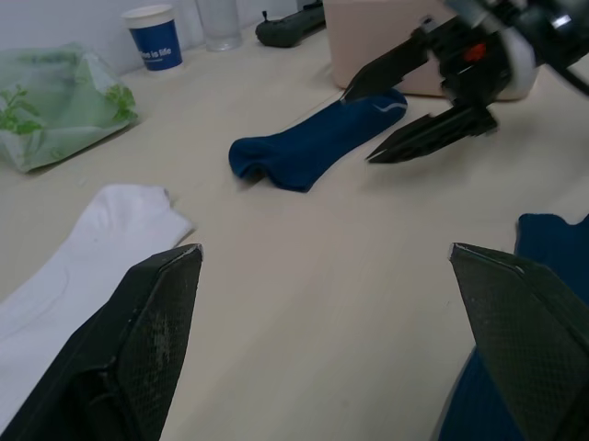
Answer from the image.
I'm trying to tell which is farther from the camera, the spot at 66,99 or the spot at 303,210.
The spot at 66,99.
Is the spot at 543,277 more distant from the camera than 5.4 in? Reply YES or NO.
NO.
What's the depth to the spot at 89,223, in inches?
About 11.8 in.
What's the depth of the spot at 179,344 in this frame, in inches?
About 3.2 in.
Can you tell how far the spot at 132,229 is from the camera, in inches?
About 11.4 in.
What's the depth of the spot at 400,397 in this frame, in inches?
About 6.3 in.
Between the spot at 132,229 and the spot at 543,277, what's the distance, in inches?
About 11.1 in.
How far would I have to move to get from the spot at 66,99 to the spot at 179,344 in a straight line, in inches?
About 16.5 in.
